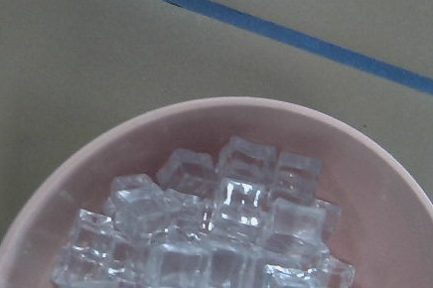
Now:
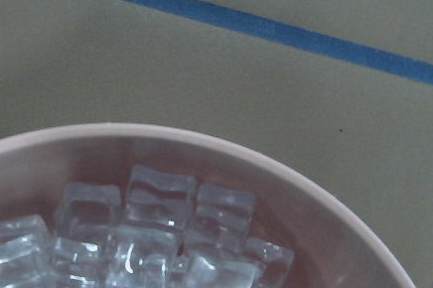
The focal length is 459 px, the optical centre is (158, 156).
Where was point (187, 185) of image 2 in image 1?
[269, 153]
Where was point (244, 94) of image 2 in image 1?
[293, 94]
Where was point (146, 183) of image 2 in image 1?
[239, 151]
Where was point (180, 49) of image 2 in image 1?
[246, 56]
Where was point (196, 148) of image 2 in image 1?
[298, 120]
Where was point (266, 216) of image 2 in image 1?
[325, 178]
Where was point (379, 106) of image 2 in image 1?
[394, 109]
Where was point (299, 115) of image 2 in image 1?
[334, 113]
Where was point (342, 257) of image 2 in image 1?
[384, 205]
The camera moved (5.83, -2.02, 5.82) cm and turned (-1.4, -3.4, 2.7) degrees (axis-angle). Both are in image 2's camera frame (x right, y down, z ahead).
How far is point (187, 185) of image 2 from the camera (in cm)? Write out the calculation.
Match in image 1: (269, 153)
Lens distortion: small
Without the rotation = (269, 153) rotated by (1.4, 3.4, -2.7) degrees = (298, 136)
Shift in x = 298 - 187 = 111 px
Pixels from centre = 298 - 158 = 140 px
Depth = (focal length * move right - pixels from centre * move ahead) / shift = (459 * 5.83 - 140 * 5.82) / 111 = (2675.97 - 814.8) / 111 = 1861.17 / 111 = 16.8 cm
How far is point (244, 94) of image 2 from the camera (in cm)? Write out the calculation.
Match in image 1: (293, 94)
Lens distortion: small
Without the rotation = (293, 94) rotated by (1.4, 3.4, -2.7) degrees = (320, 74)
Shift in x = 320 - 244 = 76 px
Pixels from centre = 320 - 158 = 162 px
Depth = (focal length * move right - pixels from centre * move ahead) / shift = (459 * 5.83 - 162 * 5.82) / 76 = (2675.97 - 942.84) / 76 = 1733.13 / 76 = 22.8 cm
